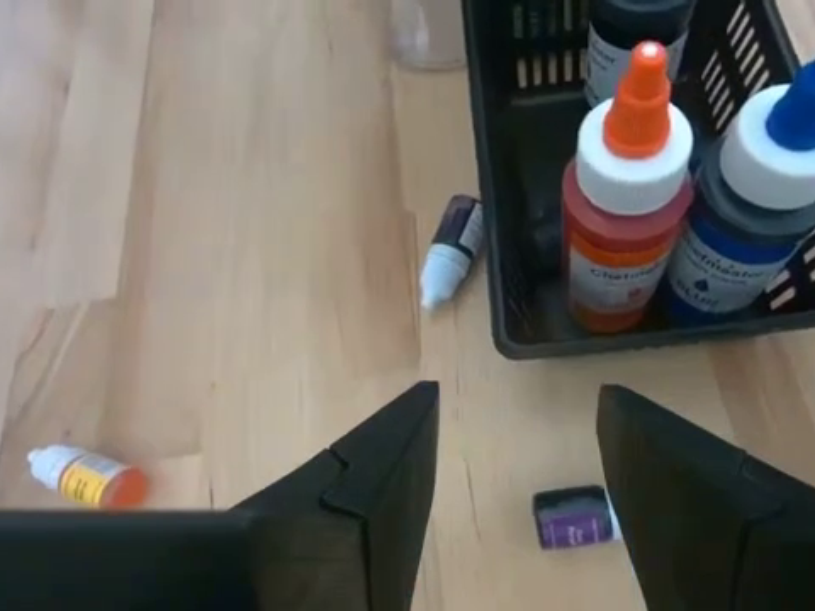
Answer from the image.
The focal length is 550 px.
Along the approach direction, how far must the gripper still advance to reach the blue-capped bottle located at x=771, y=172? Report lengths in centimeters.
3.7 cm
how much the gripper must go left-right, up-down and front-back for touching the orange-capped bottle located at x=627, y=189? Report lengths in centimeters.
Right by 2.6 cm, up by 3.6 cm, forward by 3.9 cm
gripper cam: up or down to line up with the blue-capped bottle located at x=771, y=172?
Up
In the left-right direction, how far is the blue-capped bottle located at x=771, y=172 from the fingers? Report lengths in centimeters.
Right by 5.9 cm
